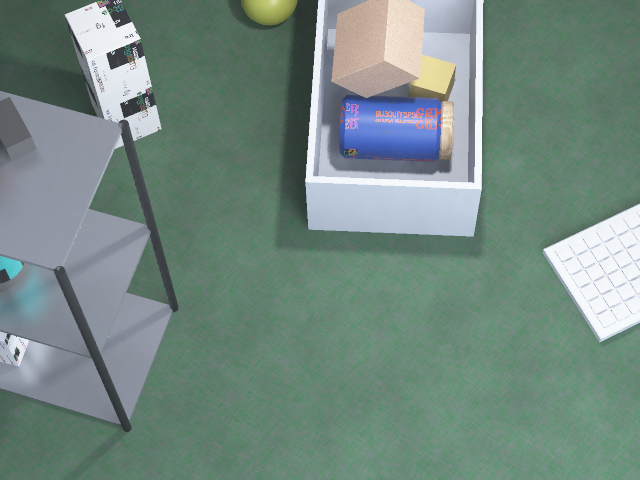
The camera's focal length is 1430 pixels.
Of the block located at x=14, y=131 and the box located at x=378, y=46, nearest the camera position is the block.
Of the surface at x=48, y=77 and the surface at x=430, y=468, nearest the camera position is the surface at x=430, y=468.
Of the surface at x=130, y=152 and the surface at x=441, y=245, nearest the camera position is the surface at x=130, y=152.
The distance from the camera to the jar located at x=396, y=128 is 1.71 m.
